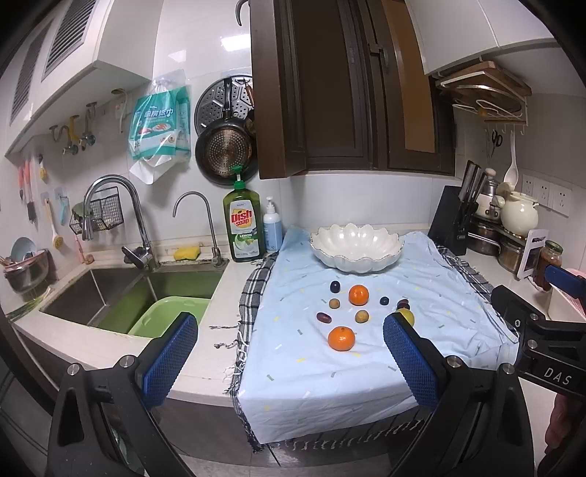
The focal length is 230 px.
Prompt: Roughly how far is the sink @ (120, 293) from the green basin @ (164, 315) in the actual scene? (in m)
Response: 0.184

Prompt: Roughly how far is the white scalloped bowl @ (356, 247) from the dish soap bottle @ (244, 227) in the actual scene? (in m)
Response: 0.367

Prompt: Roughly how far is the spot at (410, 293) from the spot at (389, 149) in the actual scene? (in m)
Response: 0.558

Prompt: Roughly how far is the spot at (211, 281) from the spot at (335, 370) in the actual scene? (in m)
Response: 0.534

